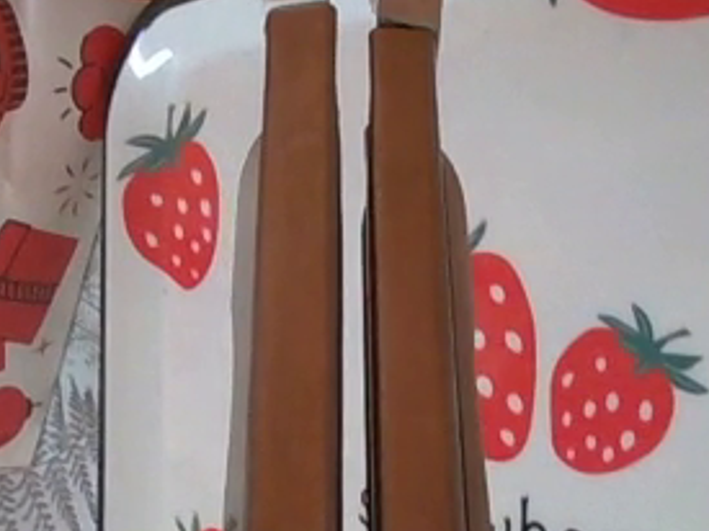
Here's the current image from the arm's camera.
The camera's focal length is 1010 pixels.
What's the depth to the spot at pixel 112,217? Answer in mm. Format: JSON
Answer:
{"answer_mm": 365}
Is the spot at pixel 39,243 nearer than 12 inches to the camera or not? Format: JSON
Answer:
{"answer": false}
